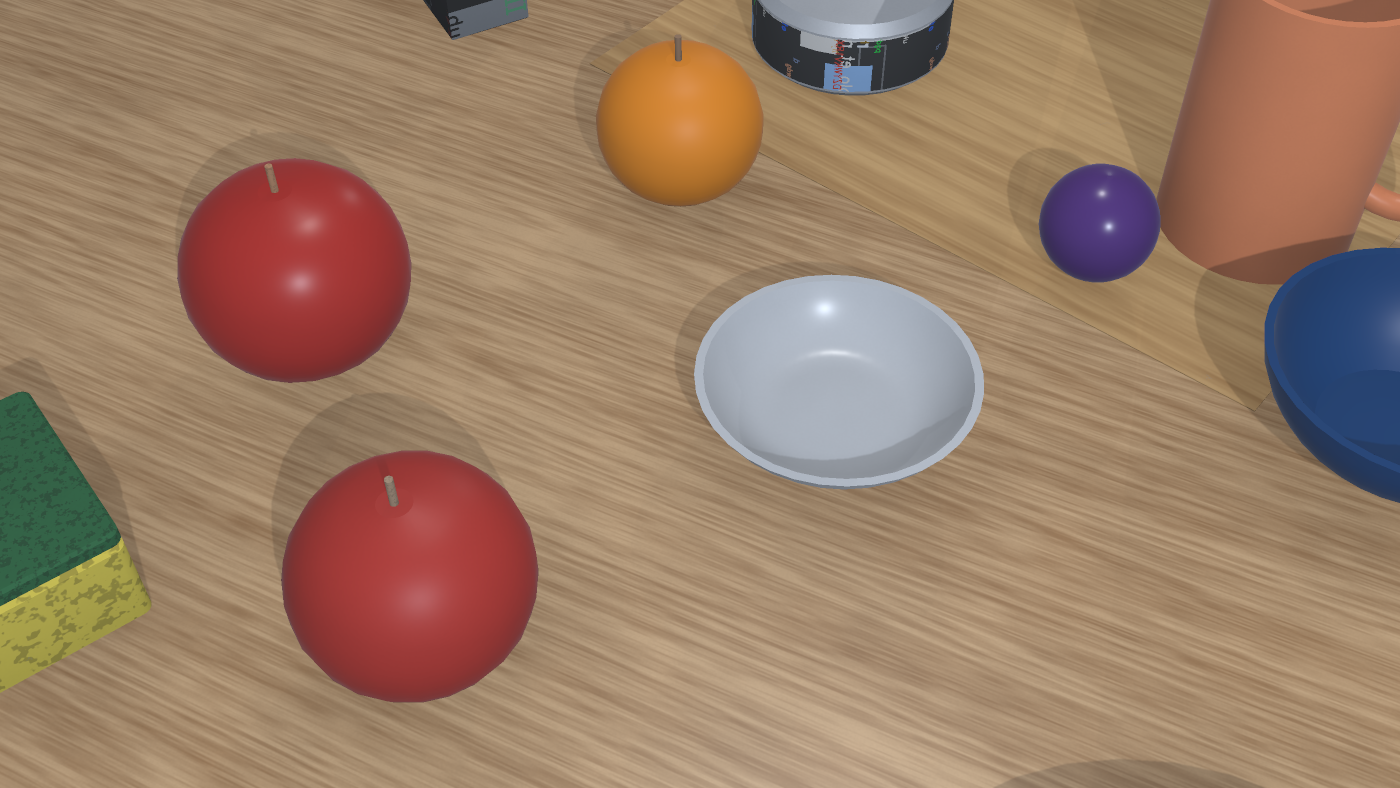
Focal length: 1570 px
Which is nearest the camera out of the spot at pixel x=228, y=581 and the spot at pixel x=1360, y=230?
the spot at pixel x=228, y=581
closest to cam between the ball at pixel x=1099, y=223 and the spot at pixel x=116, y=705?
the spot at pixel x=116, y=705
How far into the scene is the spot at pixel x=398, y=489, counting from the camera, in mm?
430 mm
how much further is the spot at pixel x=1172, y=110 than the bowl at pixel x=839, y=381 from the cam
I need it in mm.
107 mm
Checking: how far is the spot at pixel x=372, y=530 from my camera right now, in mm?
422 mm
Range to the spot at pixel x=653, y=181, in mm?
580 mm
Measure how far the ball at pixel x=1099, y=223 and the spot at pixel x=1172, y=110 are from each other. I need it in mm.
128 mm
